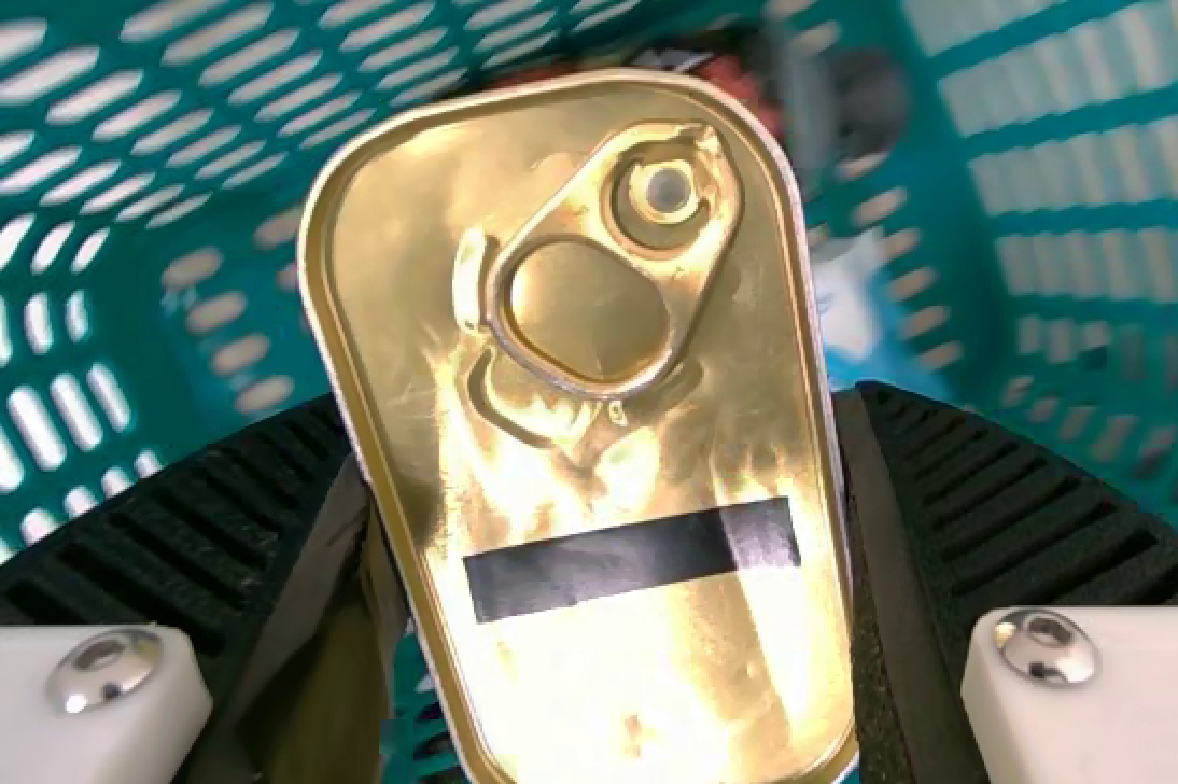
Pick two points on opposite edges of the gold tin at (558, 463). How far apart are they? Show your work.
Real size ≈ 5.5 cm
Edges: (378, 491), (830, 423)
Apparent size = √((830 − 378)² + (491 − 423)²) = 457 px
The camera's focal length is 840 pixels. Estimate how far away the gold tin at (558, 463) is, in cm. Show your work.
Depth = focal length × real size / apparent size = 840 × 5.5 / 457 = 10.1 cm
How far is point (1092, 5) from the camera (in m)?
0.248
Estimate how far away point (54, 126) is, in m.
0.197
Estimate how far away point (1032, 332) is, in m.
0.339
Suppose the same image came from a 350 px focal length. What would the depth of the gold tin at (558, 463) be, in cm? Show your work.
Depth = focal length × real size / apparent size = 350 × 5.5 / 457 = 4.2 cm
